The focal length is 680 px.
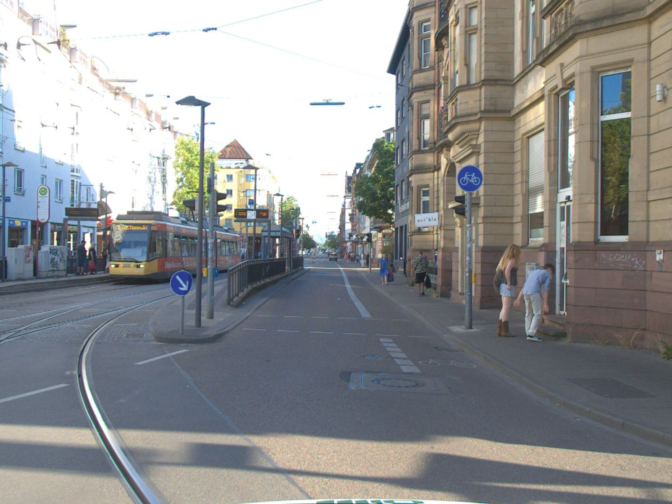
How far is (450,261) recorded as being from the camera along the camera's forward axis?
1039 inches

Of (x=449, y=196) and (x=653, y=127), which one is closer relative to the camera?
(x=653, y=127)

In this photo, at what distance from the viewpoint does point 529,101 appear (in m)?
18.5

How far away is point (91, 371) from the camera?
773 centimetres

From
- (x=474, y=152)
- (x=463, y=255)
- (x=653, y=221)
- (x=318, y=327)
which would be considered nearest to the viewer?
(x=653, y=221)

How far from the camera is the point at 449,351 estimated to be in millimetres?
11722

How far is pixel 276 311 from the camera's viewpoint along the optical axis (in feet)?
61.7

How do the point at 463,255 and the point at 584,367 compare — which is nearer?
the point at 584,367

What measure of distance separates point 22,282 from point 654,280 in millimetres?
21632

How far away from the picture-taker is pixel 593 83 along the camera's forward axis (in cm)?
1229

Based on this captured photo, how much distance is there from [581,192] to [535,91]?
6.76m

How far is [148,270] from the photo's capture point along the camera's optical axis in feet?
106

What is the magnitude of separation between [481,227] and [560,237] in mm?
6296

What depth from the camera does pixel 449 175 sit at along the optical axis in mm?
26269

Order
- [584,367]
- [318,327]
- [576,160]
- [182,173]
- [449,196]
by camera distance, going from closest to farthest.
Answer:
[584,367] → [576,160] → [318,327] → [449,196] → [182,173]

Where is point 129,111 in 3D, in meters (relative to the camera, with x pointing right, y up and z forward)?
(-20.78, 13.55, 68.30)

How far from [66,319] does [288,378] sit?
824 cm

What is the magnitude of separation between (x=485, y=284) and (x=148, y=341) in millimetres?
11932

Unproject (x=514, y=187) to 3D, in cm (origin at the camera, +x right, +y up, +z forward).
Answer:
(527, 183, 2002)

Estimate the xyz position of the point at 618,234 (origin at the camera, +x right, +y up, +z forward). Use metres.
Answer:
(5.04, 0.29, 12.09)

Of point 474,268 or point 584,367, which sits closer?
point 584,367

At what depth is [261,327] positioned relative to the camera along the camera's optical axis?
46.1 ft

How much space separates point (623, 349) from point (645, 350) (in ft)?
1.07
